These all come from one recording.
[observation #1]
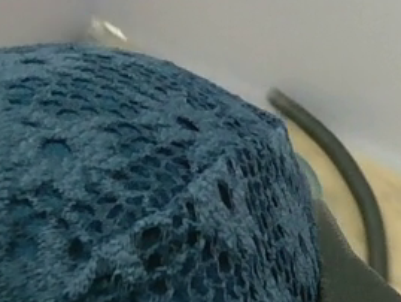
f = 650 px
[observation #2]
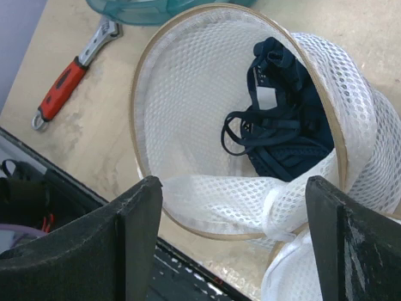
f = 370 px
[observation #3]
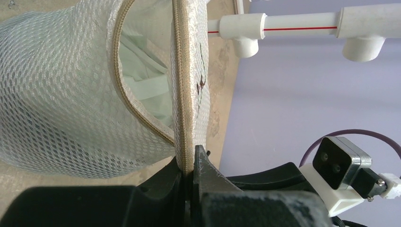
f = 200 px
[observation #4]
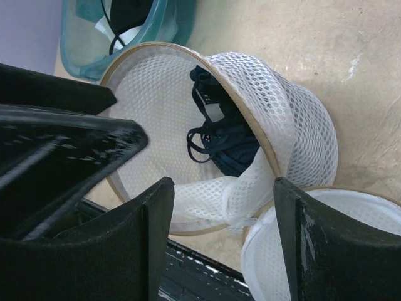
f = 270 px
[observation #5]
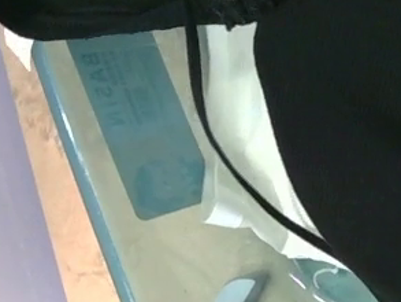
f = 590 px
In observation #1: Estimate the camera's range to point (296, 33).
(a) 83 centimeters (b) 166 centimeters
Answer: a
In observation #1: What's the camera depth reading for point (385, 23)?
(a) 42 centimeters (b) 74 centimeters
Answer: b
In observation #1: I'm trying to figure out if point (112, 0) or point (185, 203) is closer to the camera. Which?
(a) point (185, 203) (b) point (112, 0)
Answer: a
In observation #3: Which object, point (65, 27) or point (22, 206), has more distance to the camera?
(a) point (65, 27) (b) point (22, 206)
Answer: a
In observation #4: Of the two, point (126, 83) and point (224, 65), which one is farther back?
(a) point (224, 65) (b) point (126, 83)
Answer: b
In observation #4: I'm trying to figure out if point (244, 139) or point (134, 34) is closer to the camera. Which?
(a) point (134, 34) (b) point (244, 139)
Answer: b
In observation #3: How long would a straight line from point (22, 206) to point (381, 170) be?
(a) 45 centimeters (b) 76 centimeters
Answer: b
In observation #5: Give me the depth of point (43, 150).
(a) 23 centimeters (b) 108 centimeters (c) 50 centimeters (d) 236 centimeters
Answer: c
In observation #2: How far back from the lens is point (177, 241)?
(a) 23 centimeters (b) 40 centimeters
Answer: b
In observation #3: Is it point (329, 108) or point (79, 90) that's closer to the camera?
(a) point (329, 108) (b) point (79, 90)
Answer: b
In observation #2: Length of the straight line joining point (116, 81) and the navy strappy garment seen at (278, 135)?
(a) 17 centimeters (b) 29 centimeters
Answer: b
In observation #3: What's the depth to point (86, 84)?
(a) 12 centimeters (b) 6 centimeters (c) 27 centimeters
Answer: a
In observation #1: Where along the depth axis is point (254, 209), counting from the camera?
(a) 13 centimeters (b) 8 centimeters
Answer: b
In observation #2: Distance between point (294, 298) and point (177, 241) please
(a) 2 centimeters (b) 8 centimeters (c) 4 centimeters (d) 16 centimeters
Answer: d
